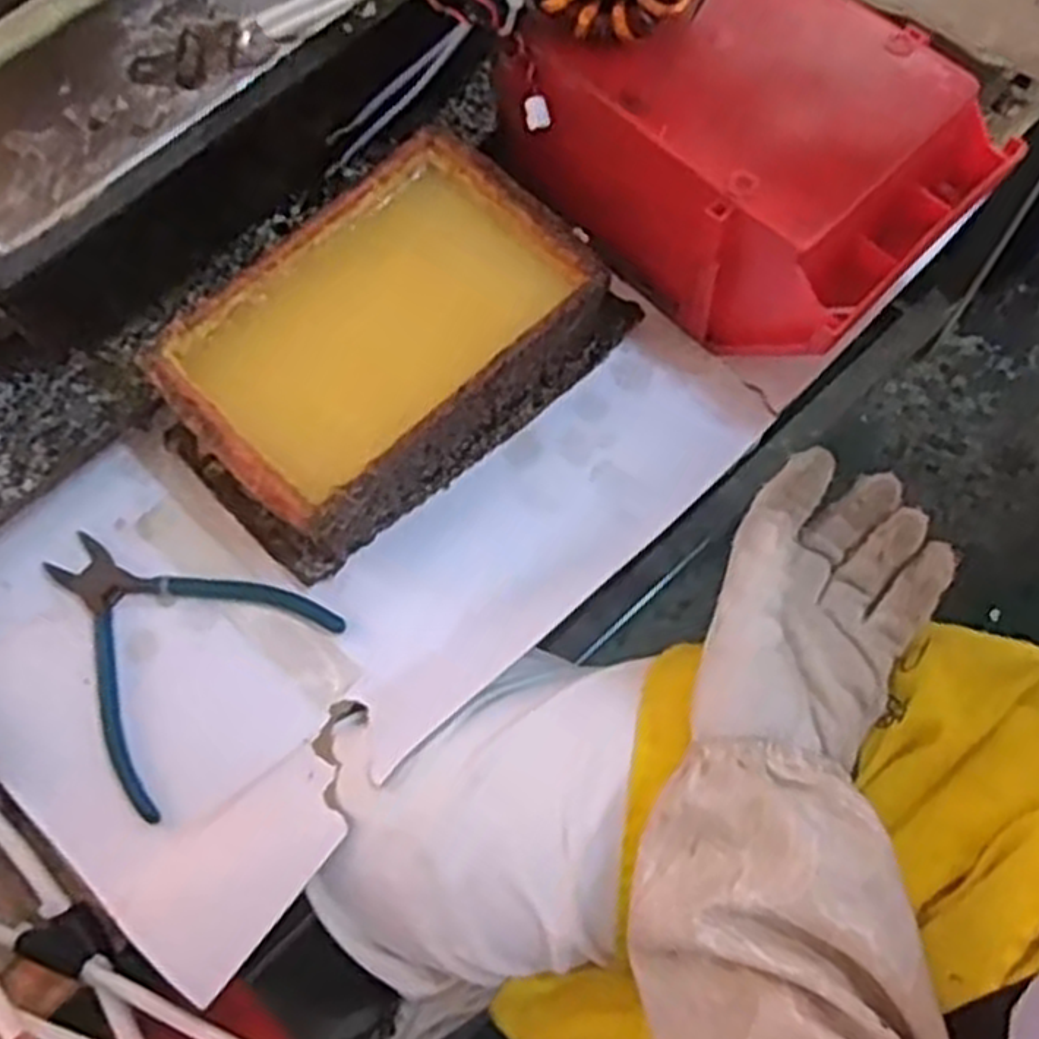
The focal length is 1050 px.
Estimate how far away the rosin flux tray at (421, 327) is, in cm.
54.0
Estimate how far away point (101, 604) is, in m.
0.519
